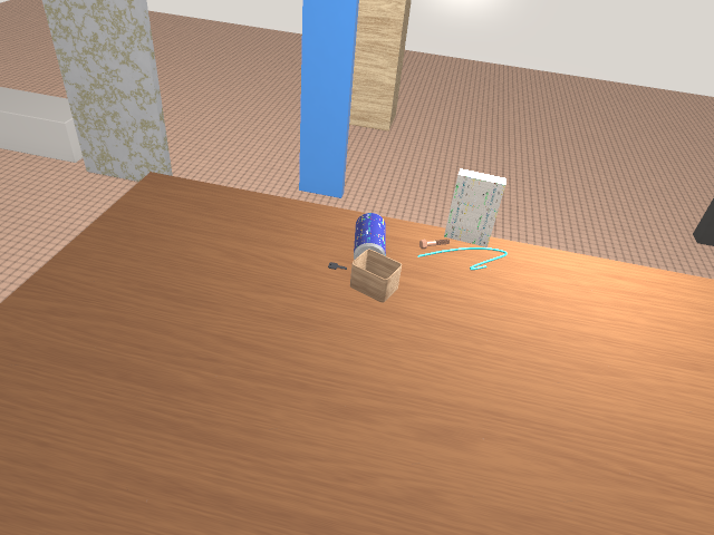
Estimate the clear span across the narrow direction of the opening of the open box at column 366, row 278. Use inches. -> 2.4in
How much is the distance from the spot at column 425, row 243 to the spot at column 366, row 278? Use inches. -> 8.4in
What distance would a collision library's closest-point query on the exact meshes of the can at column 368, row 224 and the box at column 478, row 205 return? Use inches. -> 5.6in
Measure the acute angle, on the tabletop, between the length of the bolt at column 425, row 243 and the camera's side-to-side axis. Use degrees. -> 17°
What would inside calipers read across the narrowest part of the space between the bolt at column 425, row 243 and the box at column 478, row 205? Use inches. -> 0.8in
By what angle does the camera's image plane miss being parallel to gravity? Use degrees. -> 38°
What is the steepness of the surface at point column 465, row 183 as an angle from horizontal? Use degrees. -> 89°
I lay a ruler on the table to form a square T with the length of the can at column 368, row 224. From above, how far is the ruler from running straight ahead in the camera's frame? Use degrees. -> 88°
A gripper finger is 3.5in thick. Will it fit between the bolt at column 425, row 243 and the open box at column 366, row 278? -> Yes
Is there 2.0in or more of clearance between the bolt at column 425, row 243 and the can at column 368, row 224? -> Yes
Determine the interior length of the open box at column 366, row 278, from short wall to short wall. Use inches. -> 3.1in
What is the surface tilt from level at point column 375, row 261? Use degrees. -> 90°
